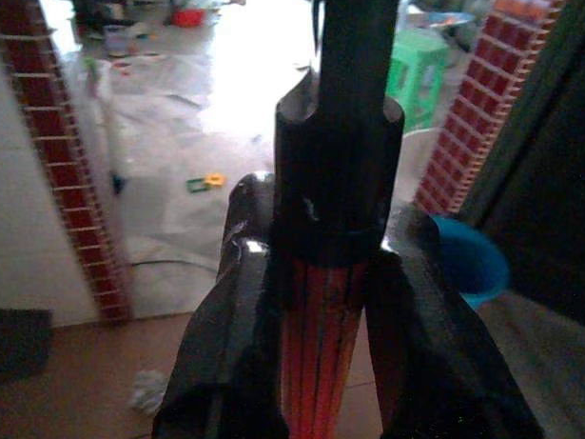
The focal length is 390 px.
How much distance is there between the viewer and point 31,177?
659 mm

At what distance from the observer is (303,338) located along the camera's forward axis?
93mm

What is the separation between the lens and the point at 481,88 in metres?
0.915

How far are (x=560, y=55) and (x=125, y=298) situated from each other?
1.089m

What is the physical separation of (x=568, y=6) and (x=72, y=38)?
90.7cm

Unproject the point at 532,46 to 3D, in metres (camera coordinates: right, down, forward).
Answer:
(0.490, -0.354, 0.784)

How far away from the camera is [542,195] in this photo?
3.193ft

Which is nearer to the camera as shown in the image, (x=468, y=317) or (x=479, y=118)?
(x=468, y=317)

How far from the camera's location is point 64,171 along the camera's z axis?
2.154ft

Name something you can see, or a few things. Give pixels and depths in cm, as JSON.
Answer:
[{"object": "red handle", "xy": [316, 362], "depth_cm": 9.9}]

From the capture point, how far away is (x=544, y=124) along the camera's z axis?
2.929ft

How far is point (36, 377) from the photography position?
0.837 meters

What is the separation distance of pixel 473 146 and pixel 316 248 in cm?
101.0

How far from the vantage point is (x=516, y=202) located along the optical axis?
3.334 feet

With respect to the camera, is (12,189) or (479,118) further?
(479,118)

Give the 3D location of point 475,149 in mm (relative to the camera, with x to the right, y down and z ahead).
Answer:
(453, -172, 954)

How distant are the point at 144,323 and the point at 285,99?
99.4cm

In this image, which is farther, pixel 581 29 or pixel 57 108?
pixel 581 29
